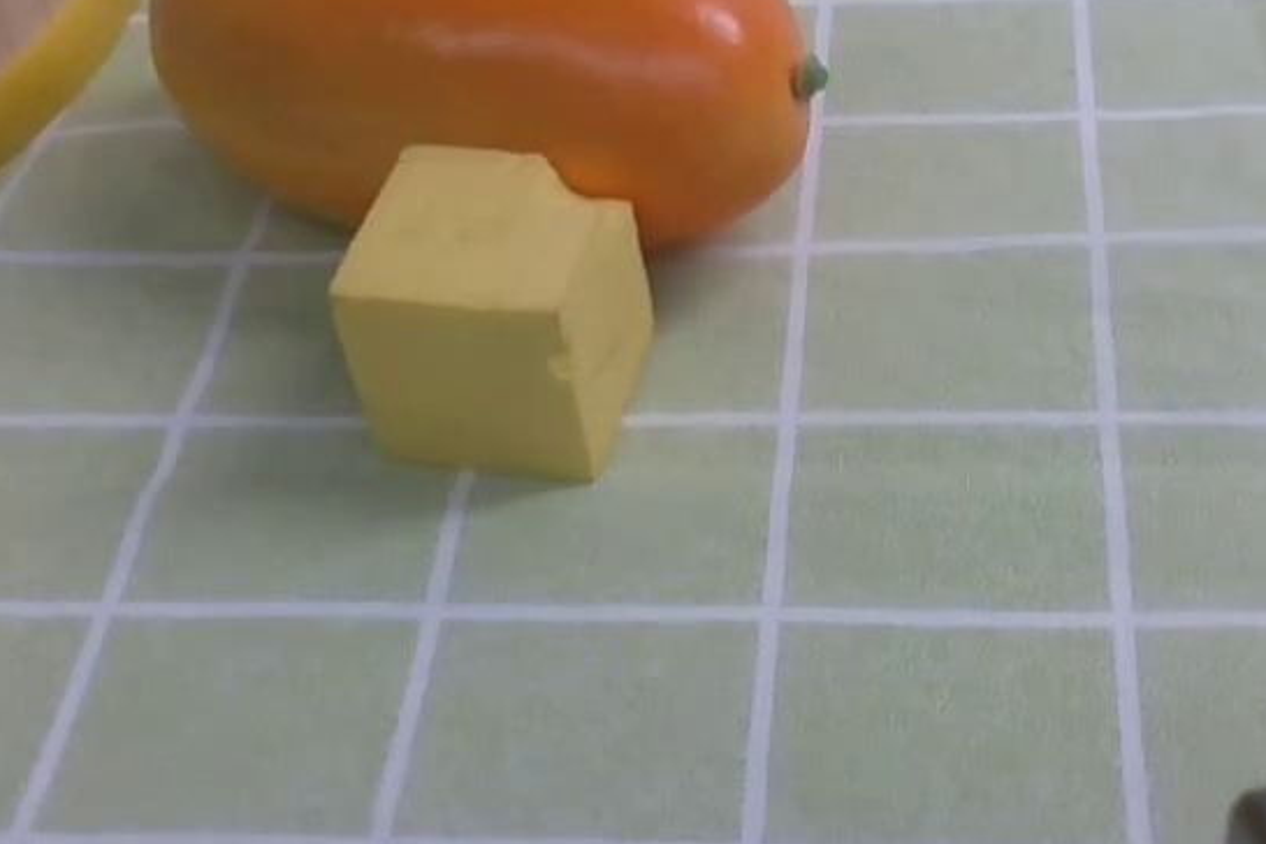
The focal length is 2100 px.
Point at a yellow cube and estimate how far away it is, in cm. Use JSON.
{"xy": [488, 290], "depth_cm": 30.0}
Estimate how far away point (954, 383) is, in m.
0.328
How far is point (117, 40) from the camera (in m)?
0.424
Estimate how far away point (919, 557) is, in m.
0.303
